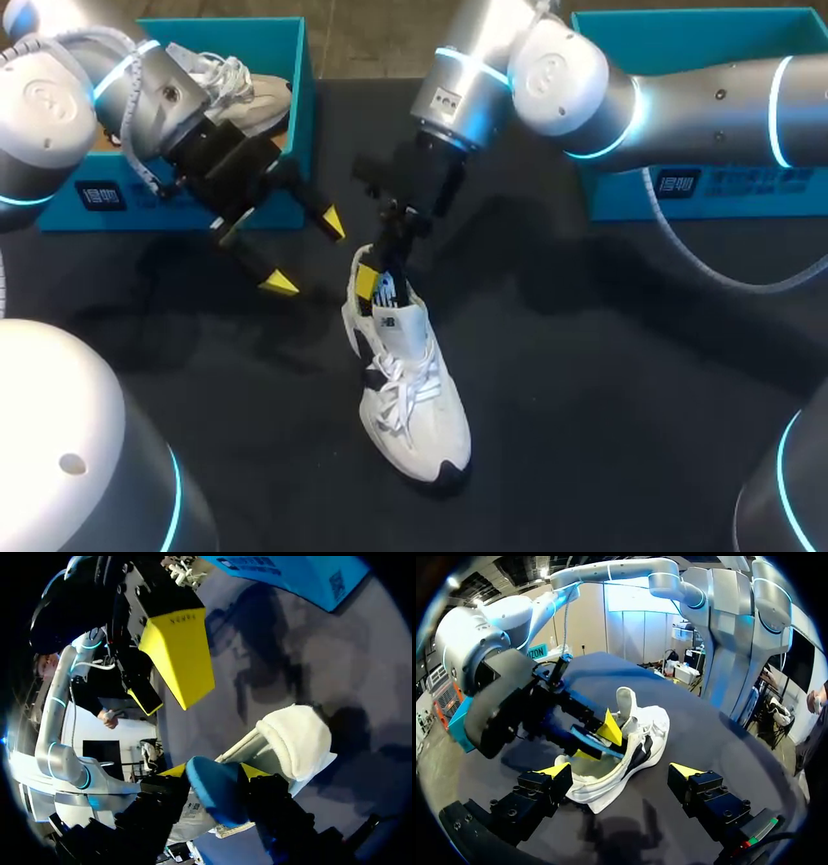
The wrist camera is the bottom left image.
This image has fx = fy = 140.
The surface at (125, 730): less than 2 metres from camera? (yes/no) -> No.
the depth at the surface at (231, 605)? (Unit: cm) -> Looks like 25.6 centimetres.
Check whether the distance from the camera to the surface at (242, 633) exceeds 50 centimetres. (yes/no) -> No.
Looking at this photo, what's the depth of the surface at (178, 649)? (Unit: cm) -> Close to 4.1 centimetres.
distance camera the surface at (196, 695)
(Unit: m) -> About 0.057 metres.
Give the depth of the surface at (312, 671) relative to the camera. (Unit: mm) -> About 140 millimetres.
